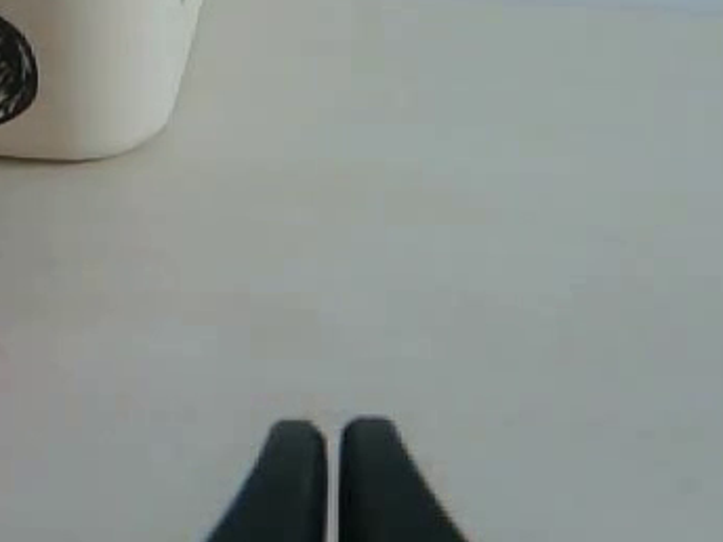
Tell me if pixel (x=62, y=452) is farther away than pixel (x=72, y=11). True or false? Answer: false
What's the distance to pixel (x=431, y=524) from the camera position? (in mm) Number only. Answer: 93
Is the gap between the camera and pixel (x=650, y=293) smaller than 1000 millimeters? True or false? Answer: true
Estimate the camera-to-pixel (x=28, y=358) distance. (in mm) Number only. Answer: 376
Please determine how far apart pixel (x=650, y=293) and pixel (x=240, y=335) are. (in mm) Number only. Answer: 172
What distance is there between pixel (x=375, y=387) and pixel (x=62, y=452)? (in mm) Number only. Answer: 110
